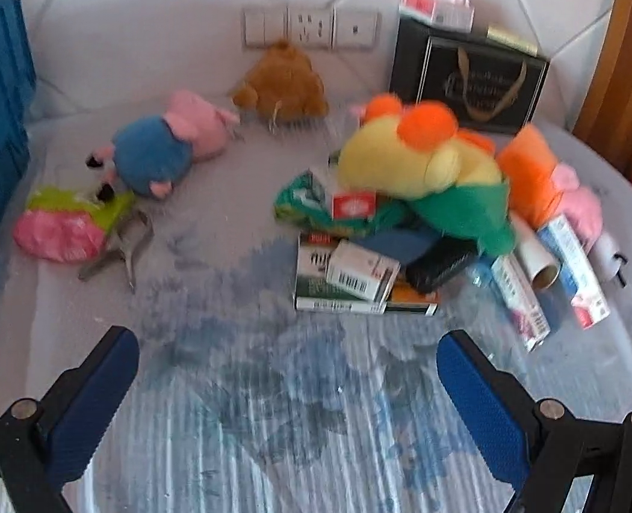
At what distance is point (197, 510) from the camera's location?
0.222m

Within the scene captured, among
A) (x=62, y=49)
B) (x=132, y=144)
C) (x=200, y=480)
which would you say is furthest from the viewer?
(x=62, y=49)

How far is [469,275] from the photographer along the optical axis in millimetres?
393

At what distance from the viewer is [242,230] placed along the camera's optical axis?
41.8cm

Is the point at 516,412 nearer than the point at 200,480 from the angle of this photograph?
Yes

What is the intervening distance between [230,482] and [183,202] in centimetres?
32.9

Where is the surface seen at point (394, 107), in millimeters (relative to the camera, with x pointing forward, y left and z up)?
(320, -75, 137)

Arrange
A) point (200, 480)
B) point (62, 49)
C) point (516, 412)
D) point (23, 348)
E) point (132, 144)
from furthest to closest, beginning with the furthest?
1. point (62, 49)
2. point (132, 144)
3. point (23, 348)
4. point (200, 480)
5. point (516, 412)

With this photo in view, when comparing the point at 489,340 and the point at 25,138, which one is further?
the point at 25,138

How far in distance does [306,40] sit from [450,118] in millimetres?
448

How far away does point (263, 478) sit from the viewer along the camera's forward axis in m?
0.247

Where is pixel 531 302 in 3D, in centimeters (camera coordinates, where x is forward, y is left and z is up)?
(33.6, -22.4, -5.2)

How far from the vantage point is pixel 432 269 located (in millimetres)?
340

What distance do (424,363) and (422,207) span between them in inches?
5.71

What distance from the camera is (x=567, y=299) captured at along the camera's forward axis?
383mm

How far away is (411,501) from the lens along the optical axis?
0.788 feet

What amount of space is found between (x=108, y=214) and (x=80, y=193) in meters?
0.052

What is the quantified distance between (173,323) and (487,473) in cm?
31.9

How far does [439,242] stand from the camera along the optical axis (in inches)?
14.40

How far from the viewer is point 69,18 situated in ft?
1.492

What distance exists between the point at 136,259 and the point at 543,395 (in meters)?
0.454

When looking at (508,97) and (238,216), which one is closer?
(238,216)

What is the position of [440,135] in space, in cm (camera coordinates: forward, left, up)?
(27.2, -10.1, 9.4)
